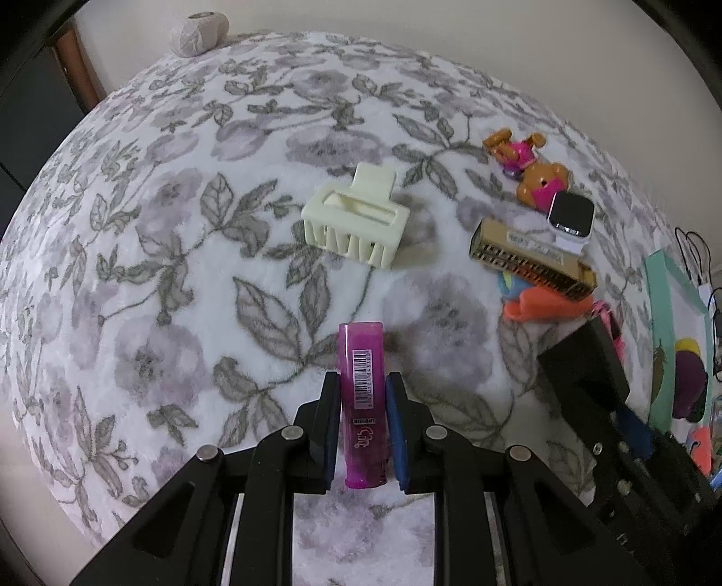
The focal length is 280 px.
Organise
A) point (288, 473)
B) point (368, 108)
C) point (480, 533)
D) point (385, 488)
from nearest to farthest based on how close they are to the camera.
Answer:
point (480, 533), point (288, 473), point (385, 488), point (368, 108)

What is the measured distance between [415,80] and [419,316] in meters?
0.275

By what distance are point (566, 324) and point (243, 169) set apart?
0.253 metres

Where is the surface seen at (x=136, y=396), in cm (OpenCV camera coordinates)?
(-13.3, 5.2, 12.0)

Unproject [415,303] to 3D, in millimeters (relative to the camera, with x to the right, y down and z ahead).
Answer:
(30, -4, 148)

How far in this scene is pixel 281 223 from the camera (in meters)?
0.158

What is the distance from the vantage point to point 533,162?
0.512 feet

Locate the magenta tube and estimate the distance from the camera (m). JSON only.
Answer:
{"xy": [363, 397], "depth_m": 0.114}

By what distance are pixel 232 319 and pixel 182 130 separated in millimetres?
213

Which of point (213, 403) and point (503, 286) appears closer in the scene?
point (213, 403)

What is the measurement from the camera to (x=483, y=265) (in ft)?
0.521

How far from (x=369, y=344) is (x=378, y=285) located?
1.71 inches

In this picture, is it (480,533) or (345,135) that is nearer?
(480,533)

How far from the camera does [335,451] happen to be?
0.268 feet

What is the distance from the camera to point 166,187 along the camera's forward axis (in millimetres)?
163

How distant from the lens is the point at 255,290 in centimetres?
14.5

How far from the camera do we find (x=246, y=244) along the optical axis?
0.500ft

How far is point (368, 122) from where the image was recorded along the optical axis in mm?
193
